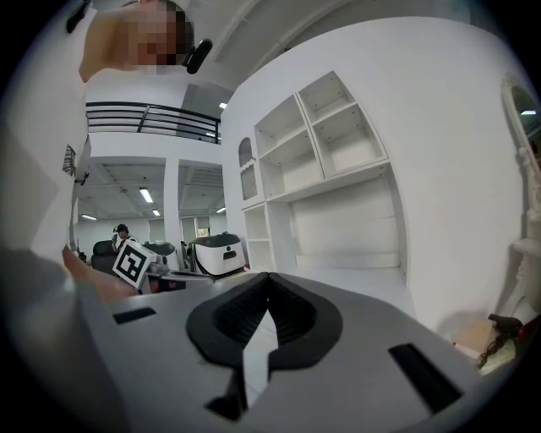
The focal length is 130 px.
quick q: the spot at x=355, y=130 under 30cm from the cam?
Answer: no
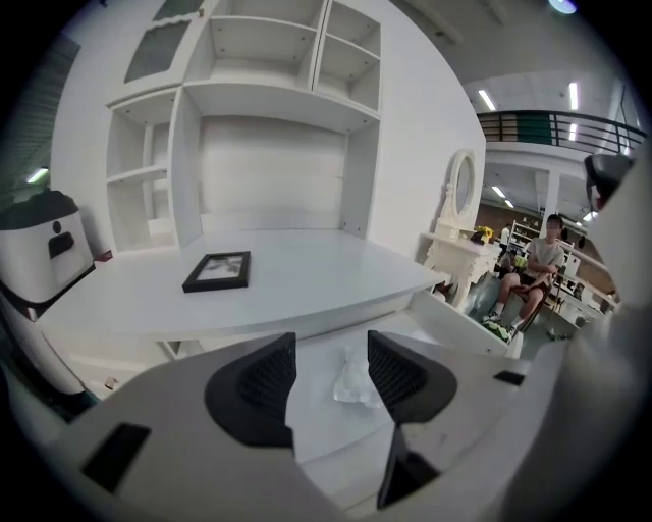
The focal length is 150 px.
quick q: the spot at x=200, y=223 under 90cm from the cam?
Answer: yes
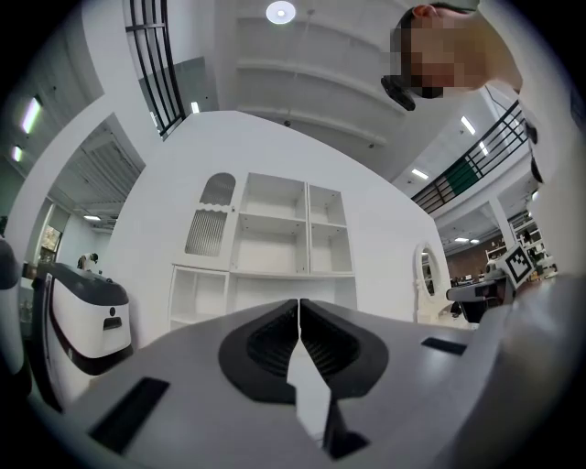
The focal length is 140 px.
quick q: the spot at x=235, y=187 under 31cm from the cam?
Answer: no
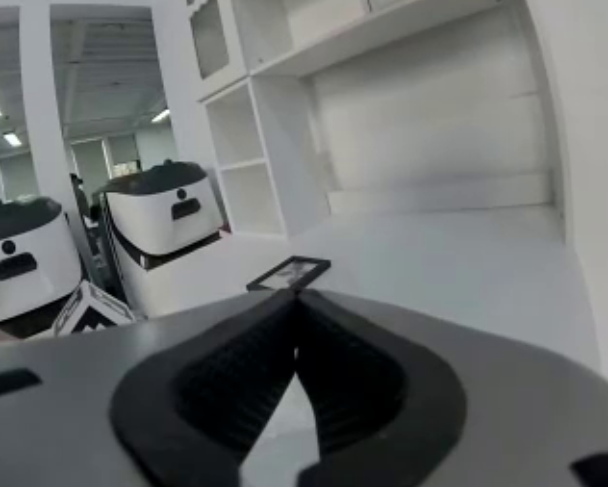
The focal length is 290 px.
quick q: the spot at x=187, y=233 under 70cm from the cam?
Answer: no
